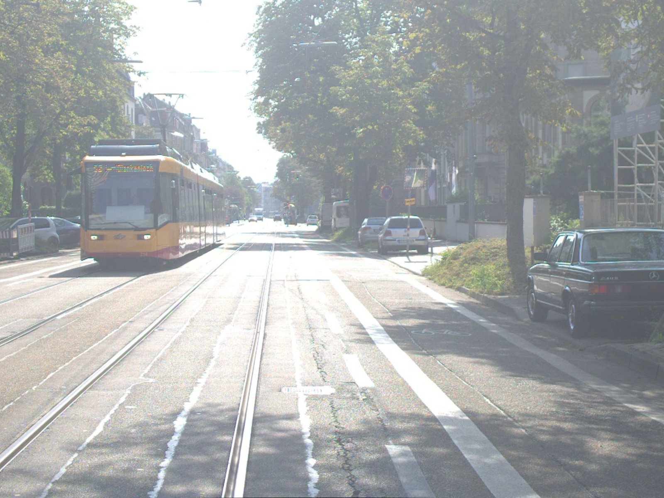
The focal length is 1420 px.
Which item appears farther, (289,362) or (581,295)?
(581,295)

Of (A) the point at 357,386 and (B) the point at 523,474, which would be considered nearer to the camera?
(B) the point at 523,474

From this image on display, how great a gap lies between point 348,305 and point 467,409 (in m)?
11.4

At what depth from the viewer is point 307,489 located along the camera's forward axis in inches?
309

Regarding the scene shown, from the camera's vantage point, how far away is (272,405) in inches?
430

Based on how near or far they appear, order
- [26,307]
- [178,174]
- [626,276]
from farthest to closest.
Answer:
[178,174] > [26,307] > [626,276]

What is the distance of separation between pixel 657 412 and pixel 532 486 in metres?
3.72

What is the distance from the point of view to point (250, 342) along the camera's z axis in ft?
53.3

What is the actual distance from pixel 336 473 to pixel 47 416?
2.98 m

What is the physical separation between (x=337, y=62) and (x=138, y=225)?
1416 inches

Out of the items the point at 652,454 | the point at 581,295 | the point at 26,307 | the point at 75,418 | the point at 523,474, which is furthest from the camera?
the point at 26,307

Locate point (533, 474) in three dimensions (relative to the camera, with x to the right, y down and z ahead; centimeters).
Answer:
(119, 131, 837)

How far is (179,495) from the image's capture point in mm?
7599

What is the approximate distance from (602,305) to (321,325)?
11.9 ft

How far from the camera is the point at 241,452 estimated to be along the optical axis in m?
8.95

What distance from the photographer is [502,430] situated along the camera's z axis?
10065mm

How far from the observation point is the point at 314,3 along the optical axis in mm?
73418

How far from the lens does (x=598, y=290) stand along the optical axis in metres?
17.6

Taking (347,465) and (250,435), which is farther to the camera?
(250,435)

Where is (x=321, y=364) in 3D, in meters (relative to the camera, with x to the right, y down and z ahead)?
(-0.11, 1.13, 13.96)

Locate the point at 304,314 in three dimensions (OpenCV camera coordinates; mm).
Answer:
(-400, 933, 20477)

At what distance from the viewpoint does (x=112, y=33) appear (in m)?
63.8

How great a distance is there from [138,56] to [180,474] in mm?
57336
